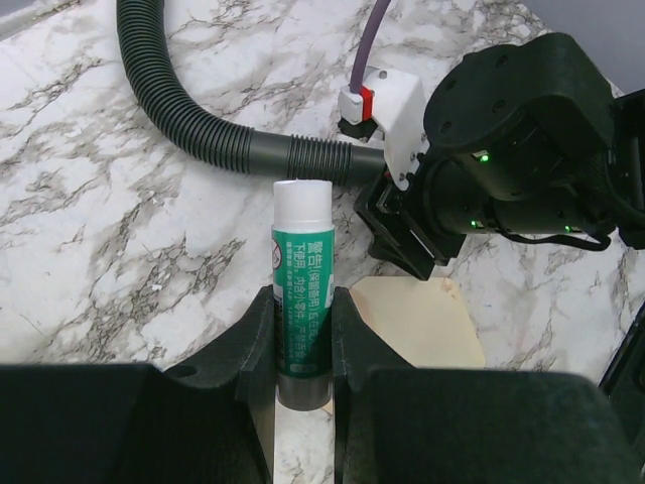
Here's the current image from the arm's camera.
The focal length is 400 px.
[request] What distance separates the glue stick from the camera?
A) 21 cm
B) 11 cm
[reply] B
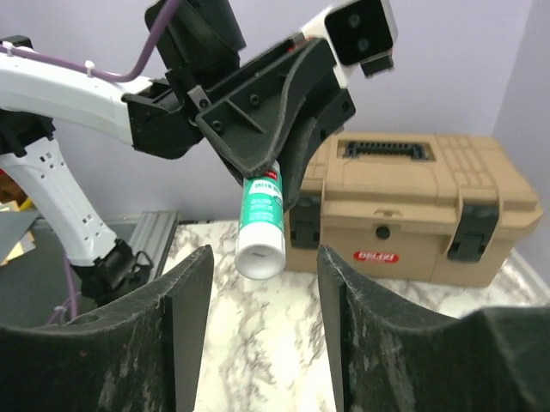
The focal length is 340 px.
[request] What distance separates the glue stick from the camera?
A) 24 cm
B) 13 cm
[reply] B
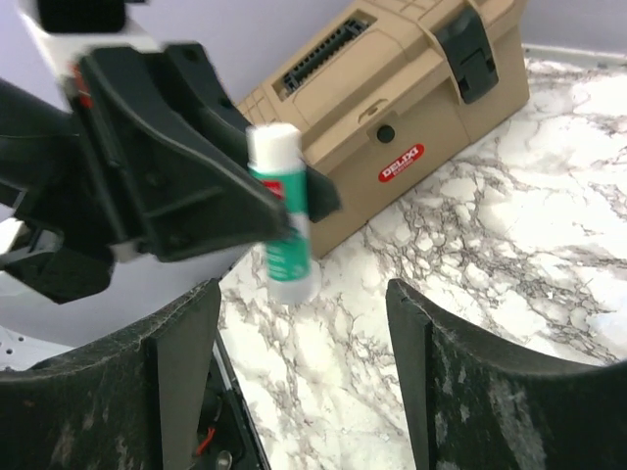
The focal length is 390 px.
[request] What distance separates the small white cap from the camera?
A) 7 cm
B) 14 cm
[reply] B
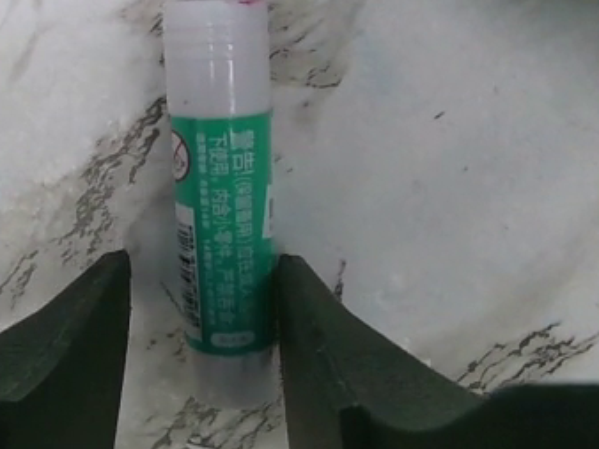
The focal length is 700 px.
[request] What distance separates the glue stick from the camera?
A) 12 cm
B) 7 cm
[reply] A
